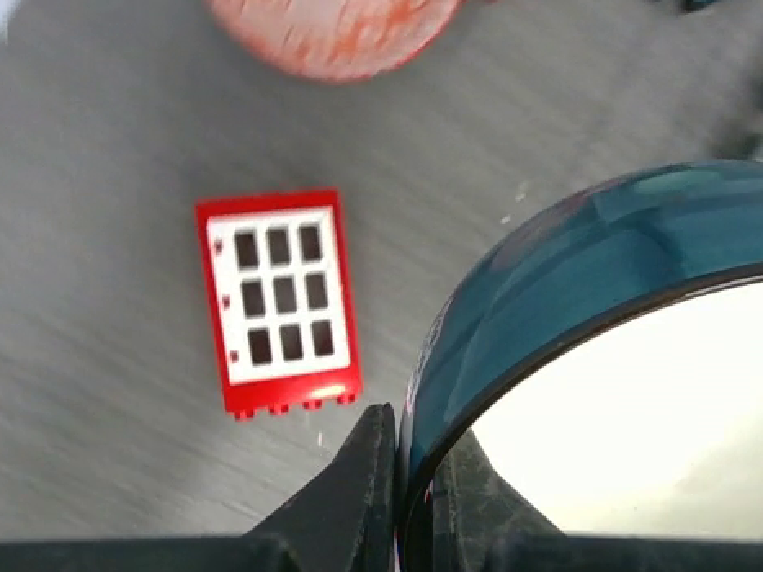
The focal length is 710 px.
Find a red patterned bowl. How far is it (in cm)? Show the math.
Pixel: (363, 5)
Opposite edges: (214, 13), (453, 13)
Size in the image = 453 − 214 = 239 px
Physical size ≈ 9.8 cm
Depth = focal length × physical size ÷ size in the image = 710 × 9.8 ÷ 239 = 29.1 cm
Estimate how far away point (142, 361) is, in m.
0.341
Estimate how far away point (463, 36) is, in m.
0.359
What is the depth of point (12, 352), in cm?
32.8
